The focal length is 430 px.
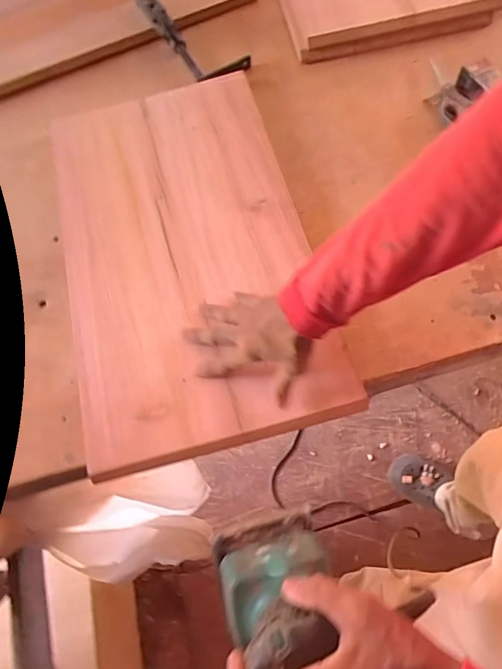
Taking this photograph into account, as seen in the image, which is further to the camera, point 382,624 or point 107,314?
point 107,314

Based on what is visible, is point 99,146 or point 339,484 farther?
point 339,484

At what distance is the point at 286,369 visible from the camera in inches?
18.51

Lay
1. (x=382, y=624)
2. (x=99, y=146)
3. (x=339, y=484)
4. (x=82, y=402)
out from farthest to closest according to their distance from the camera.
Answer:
1. (x=339, y=484)
2. (x=99, y=146)
3. (x=82, y=402)
4. (x=382, y=624)

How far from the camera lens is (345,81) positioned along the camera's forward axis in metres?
0.762

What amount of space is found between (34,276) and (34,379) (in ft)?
0.561

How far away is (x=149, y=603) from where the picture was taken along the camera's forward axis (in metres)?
1.171

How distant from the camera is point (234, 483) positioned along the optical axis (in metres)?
1.234

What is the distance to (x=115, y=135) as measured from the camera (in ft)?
2.373

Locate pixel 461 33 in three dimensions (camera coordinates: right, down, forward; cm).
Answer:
(37.4, -53.4, 77.6)

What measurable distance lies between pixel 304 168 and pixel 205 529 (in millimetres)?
677

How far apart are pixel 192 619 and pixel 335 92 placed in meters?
1.325

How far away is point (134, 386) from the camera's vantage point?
544 mm

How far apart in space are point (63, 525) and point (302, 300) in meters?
0.509

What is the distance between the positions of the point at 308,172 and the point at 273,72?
0.250 meters

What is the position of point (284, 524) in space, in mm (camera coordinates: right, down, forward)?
(33, 188, 418)

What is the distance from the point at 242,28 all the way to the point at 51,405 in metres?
0.753

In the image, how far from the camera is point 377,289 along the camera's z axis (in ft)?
1.245

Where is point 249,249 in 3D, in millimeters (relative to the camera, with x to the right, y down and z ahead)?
(-2, -122, 616)

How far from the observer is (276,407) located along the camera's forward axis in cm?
50.9

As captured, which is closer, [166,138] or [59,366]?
[59,366]

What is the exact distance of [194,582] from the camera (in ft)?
3.938

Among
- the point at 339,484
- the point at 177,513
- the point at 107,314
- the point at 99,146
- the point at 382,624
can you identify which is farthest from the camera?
the point at 339,484
